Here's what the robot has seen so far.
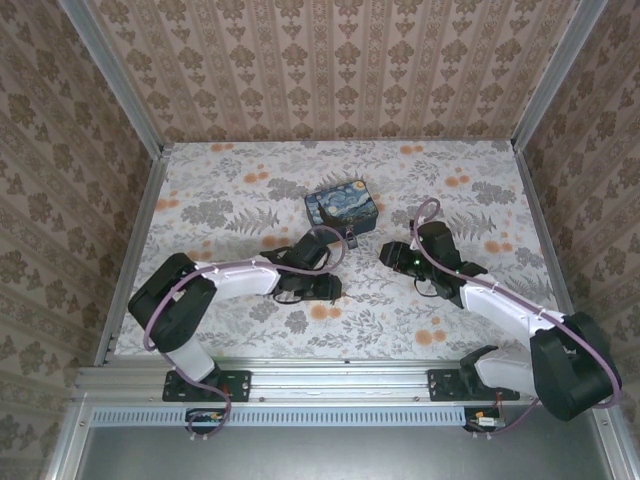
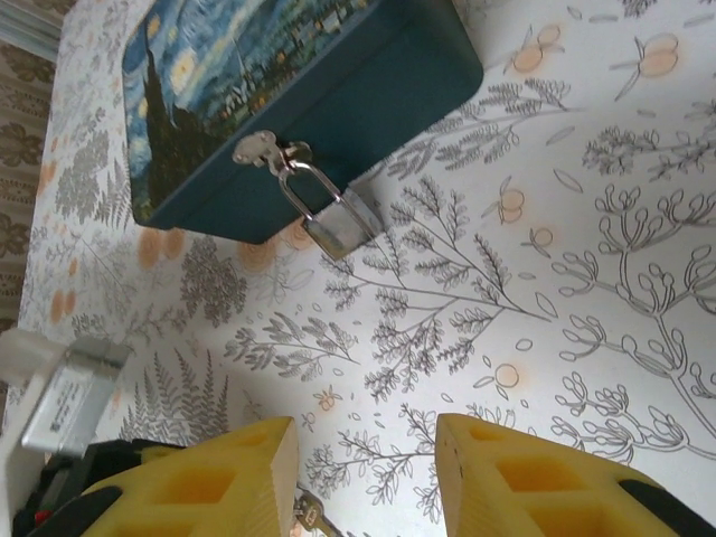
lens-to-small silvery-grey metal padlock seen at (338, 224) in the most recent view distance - 20 centimetres.
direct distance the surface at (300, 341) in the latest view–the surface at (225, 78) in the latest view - 14 centimetres.
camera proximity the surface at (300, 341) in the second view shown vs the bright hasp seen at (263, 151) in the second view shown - The bright hasp seen at (263, 151) in the second view shown.
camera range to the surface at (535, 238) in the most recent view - 17 centimetres.
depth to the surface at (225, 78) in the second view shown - 18 centimetres.
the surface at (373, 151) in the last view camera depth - 21 centimetres.
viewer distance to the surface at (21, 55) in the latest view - 68 centimetres.
